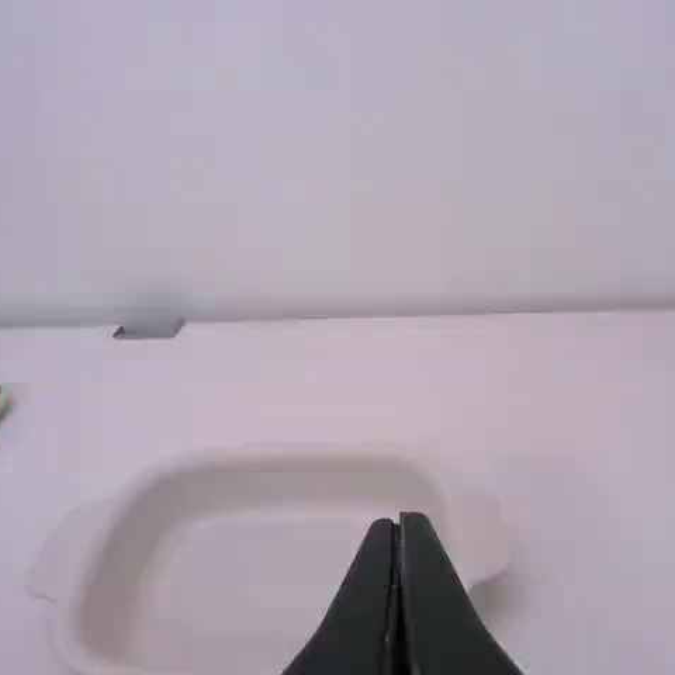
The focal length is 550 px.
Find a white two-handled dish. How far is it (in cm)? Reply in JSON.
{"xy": [208, 570], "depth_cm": 31.3}
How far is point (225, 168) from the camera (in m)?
0.53
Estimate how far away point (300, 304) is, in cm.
59.5
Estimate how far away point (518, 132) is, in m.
0.52
